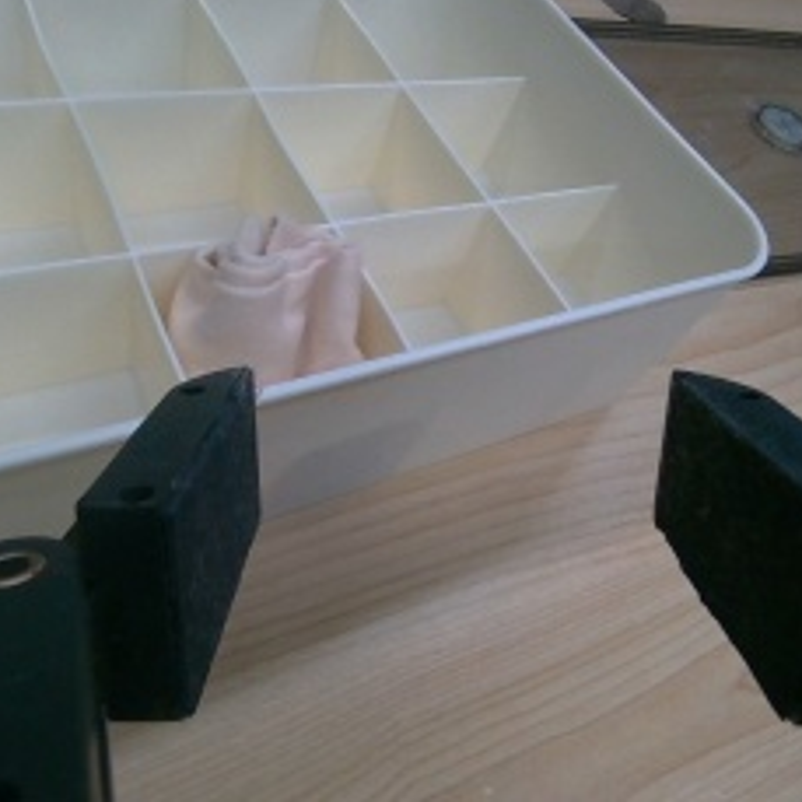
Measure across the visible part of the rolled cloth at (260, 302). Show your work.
Actual span ≈ 4.9 cm
Edge pixels: (173, 302), (358, 302)
Apparent span = 358 − 173 = 185 px
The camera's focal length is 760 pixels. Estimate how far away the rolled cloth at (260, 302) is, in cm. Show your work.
Distance = focal length × actual span / apparent span = 760 × 4.9 / 185 = 20.1 cm
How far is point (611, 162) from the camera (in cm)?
27.3
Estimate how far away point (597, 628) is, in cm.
22.4
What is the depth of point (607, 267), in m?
0.283
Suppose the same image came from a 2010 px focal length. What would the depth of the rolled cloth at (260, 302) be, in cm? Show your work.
Distance = focal length × actual span / apparent span = 2010 × 4.9 / 185 = 53.2 cm
